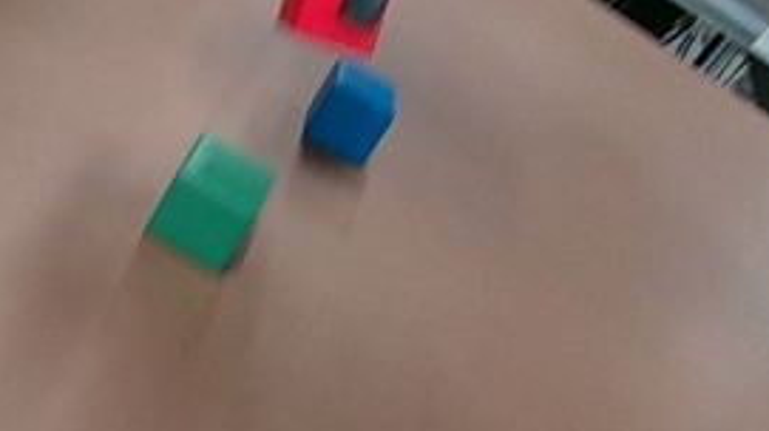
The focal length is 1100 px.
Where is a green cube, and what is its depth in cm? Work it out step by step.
Pixel: (208, 202)
Endpoints: (184, 256), (242, 151)
Size in the image = sqrt((242 - 184)**2 + (256 - 151)**2) = 120 px
Real size ~ 6.6 cm
Depth = focal length * real size / size in the image = 1100 * 6.6 / 120 = 60.5 cm
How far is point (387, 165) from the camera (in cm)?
82.7
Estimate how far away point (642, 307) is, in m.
0.87
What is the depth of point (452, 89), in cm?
100.4
